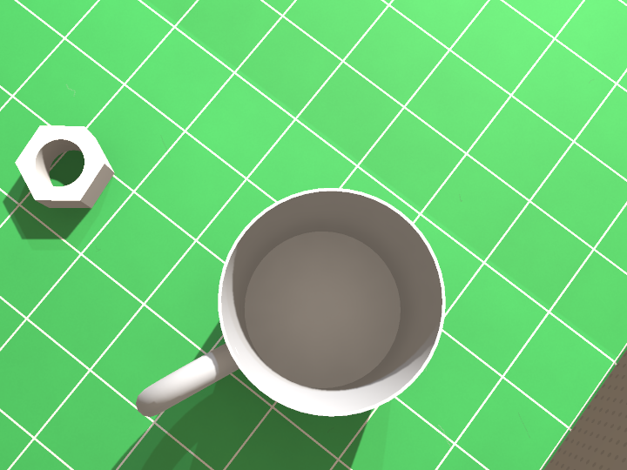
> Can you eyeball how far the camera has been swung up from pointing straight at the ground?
9 deg
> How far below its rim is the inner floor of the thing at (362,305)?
7.0 cm
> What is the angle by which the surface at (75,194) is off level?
0 deg
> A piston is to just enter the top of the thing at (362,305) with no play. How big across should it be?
7.3 cm
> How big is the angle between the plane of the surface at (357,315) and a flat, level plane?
0 deg
